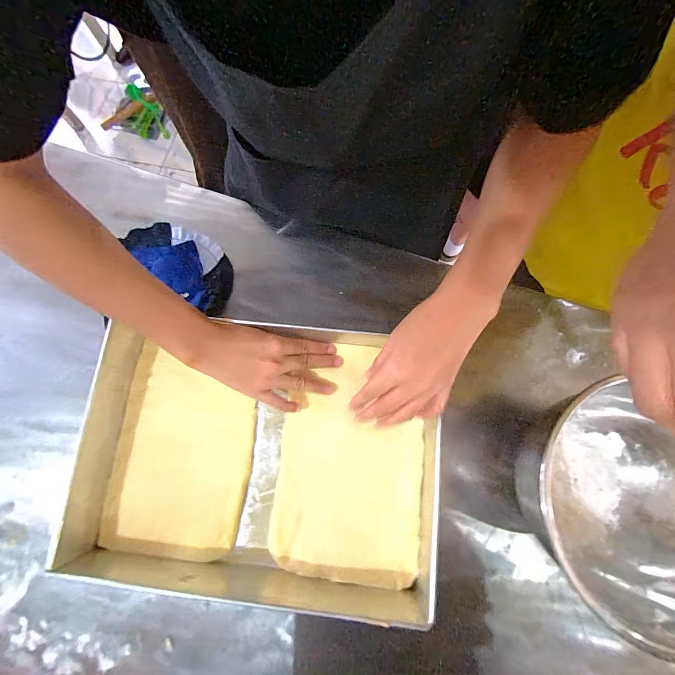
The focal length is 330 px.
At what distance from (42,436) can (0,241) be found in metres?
0.27

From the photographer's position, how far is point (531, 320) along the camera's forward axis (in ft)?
1.39

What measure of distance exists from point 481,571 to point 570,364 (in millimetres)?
267

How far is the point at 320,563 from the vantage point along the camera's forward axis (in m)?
0.34

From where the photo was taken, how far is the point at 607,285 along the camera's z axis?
0.41 m

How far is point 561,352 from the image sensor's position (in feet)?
1.37

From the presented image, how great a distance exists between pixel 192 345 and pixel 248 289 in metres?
0.14

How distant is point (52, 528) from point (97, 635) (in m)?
0.13

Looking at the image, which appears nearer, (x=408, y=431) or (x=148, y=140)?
(x=408, y=431)

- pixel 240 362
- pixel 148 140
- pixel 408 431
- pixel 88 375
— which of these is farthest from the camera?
pixel 148 140

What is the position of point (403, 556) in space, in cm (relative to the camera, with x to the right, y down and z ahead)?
(6.9, 23.0, 34.5)

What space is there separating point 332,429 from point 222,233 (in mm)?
306

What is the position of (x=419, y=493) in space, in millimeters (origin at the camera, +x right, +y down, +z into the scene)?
(90, 172, 361)

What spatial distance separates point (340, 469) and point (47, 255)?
33.1 centimetres

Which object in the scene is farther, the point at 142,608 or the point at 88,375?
the point at 88,375

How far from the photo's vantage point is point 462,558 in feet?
1.16

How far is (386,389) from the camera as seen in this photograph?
0.29 meters

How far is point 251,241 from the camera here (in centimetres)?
46.2

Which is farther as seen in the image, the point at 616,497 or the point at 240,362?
the point at 616,497

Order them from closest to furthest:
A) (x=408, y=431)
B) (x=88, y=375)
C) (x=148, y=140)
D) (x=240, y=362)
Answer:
1. (x=240, y=362)
2. (x=408, y=431)
3. (x=88, y=375)
4. (x=148, y=140)

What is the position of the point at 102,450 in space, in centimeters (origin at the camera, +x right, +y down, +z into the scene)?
(-26.3, 12.7, 36.7)

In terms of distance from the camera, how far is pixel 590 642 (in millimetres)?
345

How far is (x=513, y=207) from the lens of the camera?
25.3 cm
